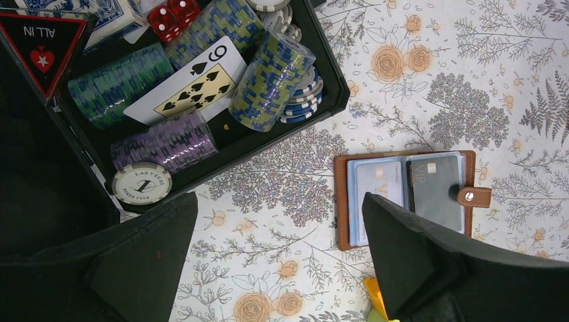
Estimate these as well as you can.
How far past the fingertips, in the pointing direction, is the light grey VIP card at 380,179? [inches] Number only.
4.3

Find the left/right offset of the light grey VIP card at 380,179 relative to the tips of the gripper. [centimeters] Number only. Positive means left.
-10.5

